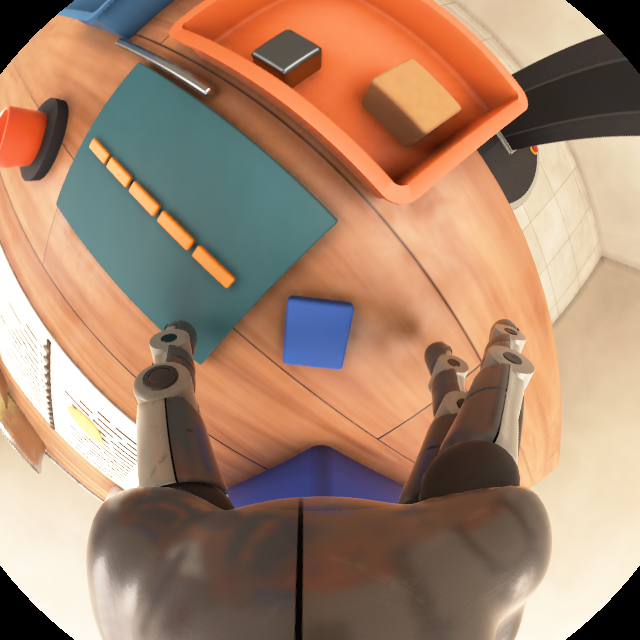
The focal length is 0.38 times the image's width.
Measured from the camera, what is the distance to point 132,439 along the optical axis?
0.828 ft

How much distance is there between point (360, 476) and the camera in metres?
0.235

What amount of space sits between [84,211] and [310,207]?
20.6 centimetres

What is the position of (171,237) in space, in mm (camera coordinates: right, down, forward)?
(-107, -59, 145)

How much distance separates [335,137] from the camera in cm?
9.7

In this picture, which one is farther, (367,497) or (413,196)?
(367,497)

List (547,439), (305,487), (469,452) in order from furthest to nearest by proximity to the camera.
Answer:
(547,439) > (305,487) > (469,452)

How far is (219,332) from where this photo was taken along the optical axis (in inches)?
6.92

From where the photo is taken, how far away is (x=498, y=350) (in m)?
0.083

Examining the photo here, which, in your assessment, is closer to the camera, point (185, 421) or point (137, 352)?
point (185, 421)

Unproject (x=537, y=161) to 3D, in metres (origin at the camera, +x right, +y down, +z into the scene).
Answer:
(0.813, -0.593, 0.504)

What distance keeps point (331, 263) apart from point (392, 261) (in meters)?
0.045

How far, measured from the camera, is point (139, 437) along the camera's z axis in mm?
63

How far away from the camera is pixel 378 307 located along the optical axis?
18.2 centimetres

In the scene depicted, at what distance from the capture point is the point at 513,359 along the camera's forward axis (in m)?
0.076

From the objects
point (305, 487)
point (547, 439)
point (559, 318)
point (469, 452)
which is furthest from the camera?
point (559, 318)

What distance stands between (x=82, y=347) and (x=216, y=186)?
0.866 ft

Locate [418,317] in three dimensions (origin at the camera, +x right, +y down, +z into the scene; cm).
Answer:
(8.0, -0.2, 18.6)

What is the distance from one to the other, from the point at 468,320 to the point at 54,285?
45.3 centimetres

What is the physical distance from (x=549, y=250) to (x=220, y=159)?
1.567 metres

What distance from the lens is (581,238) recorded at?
0.830 metres

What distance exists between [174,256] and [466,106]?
252mm

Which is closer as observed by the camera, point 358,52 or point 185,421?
point 185,421
